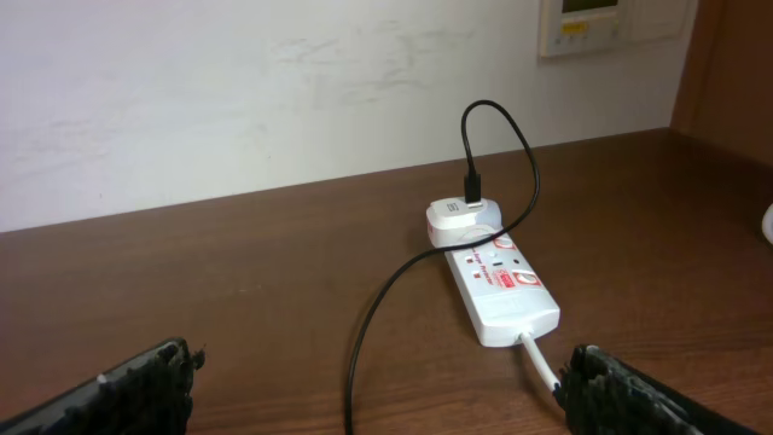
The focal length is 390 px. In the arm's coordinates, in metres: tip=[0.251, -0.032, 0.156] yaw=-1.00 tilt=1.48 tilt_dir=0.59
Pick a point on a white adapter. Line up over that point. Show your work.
White adapter: at (513, 309)
Spot straight below the gripper: below the image
Error right in the image: about 0.081 m
Error up in the image: about 0.163 m
Image right, in the arm's axes = (cos(yaw), sin(yaw)) = (cos(-1.00), sin(-1.00)) = (0.540, -0.841)
Image up, in the arm's axes = (-sin(yaw), cos(yaw)) = (0.841, 0.540)
Move = error right * image right + error up * image up = 0.081 * (0.540, -0.841) + 0.163 * (0.841, 0.540) = (0.181, 0.020) m
Goal = tip + move = (0.251, -0.032) + (0.181, 0.020) = (0.432, -0.012) m
Distance to move = sqrt(0.181^2 + 0.020^2) = 0.182 m
Lined up before moving (within 0.02 m)? 0.182 >= 0.02, so no
